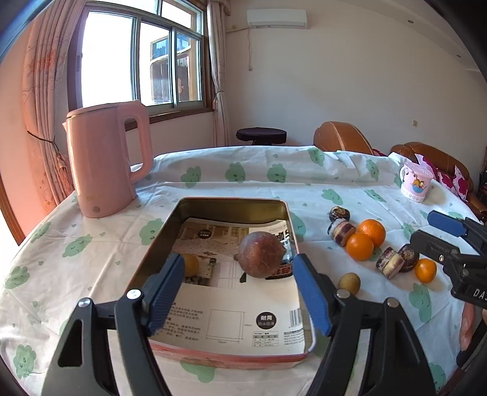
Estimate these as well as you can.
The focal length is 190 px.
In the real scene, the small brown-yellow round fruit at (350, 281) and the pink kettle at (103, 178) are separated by 41.1cm, point to point.
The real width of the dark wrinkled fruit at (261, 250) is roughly 4.5cm.
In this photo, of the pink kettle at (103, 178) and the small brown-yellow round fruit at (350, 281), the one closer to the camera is the small brown-yellow round fruit.
